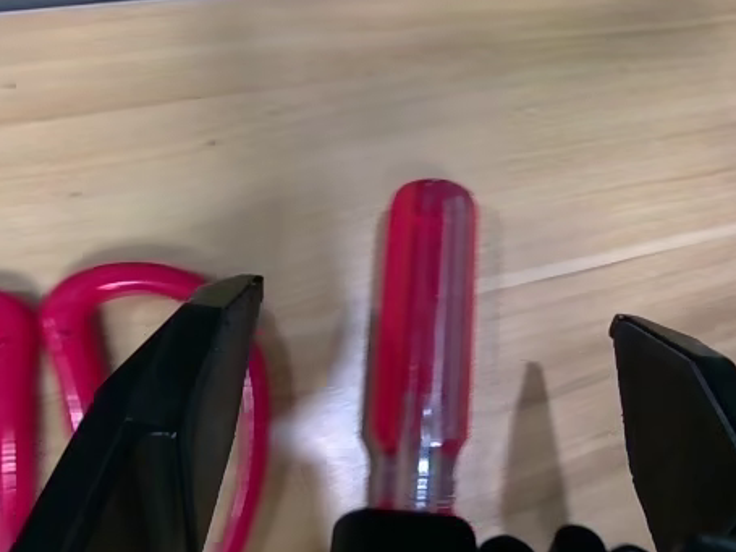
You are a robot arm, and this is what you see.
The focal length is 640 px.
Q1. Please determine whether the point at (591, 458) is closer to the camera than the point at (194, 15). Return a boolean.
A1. True

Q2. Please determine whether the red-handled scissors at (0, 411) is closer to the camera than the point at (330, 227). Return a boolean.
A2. True

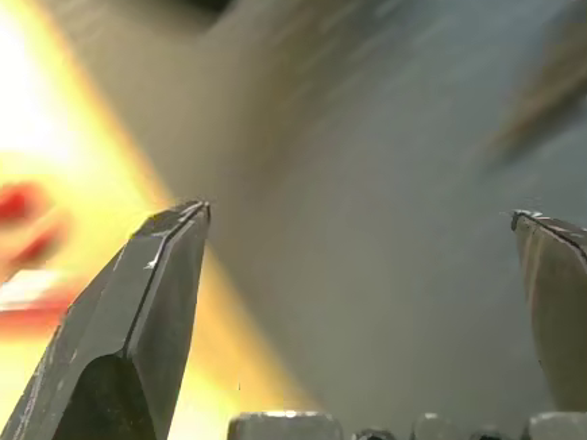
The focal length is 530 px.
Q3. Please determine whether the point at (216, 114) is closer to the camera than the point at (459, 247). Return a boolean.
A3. False

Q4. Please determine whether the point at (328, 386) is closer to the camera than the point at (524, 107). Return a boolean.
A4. False

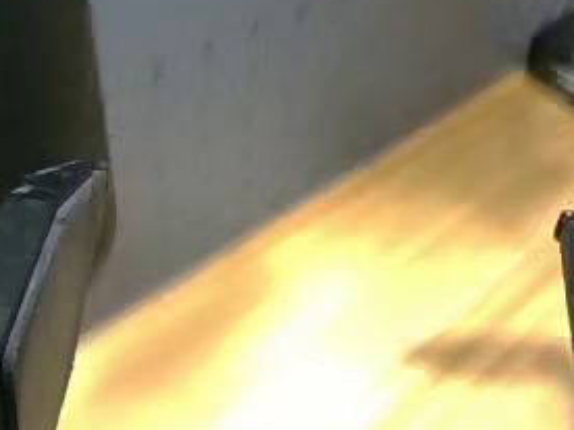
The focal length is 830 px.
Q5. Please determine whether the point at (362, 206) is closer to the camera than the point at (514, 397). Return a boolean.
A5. False

